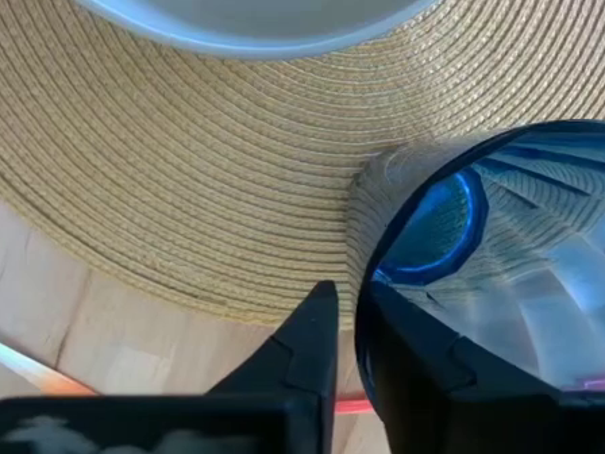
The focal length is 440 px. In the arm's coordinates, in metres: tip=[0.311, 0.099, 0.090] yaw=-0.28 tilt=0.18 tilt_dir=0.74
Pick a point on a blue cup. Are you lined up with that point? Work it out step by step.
Blue cup: pixel (565, 260)
Going straight down, the gripper lands at: (322, 225)
Gap right in the picture: about 0.070 m
Gap up in the picture: about 0.002 m
Picture right, in the arm's axes = (cos(yaw), sin(yaw)) = (cos(-0.28), sin(-0.28)) = (0.961, -0.276)
Picture up, in the arm's axes = (-sin(yaw), cos(yaw)) = (0.276, 0.961)
Move = gap right * picture right + gap up * picture up = 0.070 * (0.961, -0.276) + 0.002 * (0.276, 0.961) = (0.068, -0.017) m
Goal = tip + move = (0.311, 0.099) + (0.068, -0.017) = (0.379, 0.082) m
Distance to move = sqrt(0.068^2 + (-0.017)^2) = 0.070 m
Lined up (within 0.02 m)? 0.070 >= 0.02, so no
